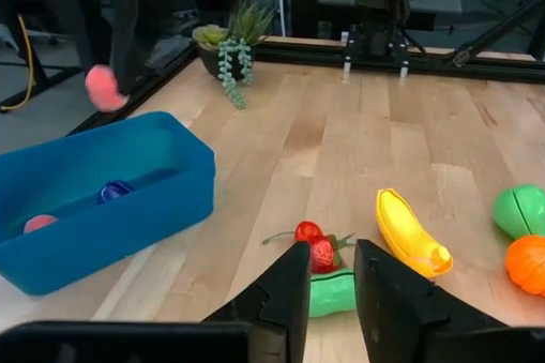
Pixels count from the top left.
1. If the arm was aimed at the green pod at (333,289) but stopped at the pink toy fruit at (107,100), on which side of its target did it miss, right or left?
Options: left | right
left
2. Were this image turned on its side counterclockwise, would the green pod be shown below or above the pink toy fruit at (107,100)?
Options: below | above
above
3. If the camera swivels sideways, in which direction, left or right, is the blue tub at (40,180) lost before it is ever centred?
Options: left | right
right
